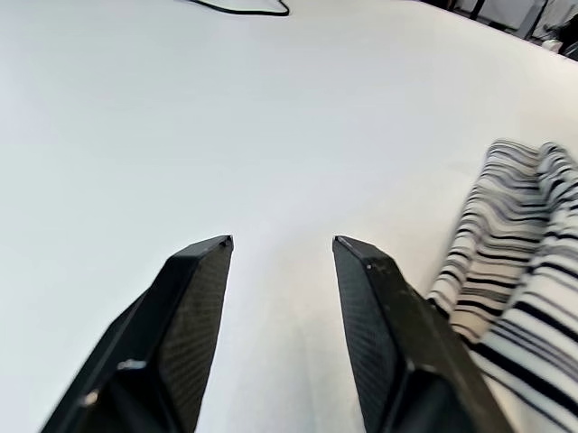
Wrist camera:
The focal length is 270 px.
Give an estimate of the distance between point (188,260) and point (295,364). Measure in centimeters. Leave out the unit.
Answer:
6.8
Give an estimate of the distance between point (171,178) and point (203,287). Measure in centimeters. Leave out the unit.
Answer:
12.4
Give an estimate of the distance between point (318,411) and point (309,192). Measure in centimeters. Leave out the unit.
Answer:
12.4
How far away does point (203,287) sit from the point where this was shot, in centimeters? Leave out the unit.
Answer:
7.2
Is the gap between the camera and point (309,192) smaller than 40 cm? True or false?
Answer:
True
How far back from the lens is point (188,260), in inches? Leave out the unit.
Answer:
2.8
